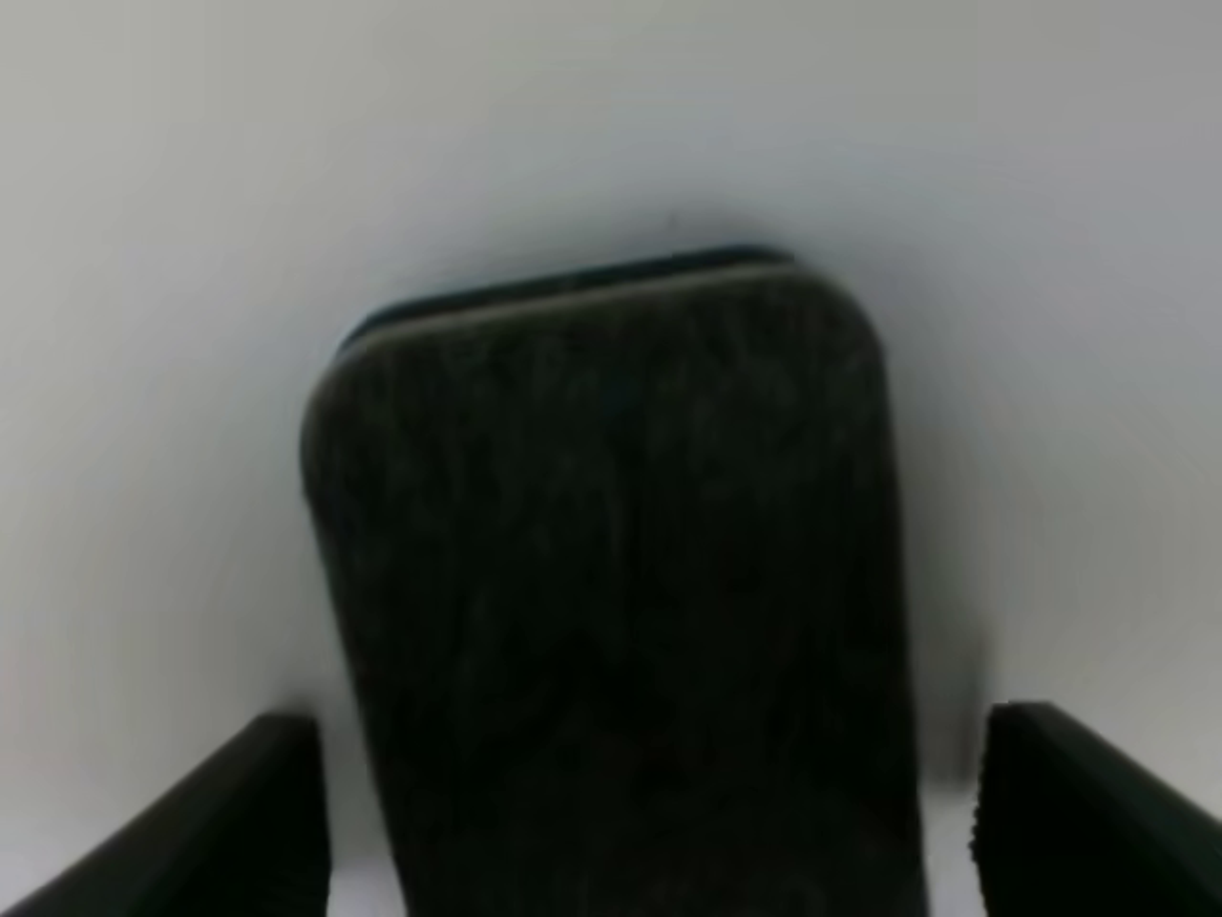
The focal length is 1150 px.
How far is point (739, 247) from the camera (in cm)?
11.3
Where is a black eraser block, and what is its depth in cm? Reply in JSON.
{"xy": [611, 612], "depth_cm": 10.5}
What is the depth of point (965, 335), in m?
0.12
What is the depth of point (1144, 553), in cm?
12.6
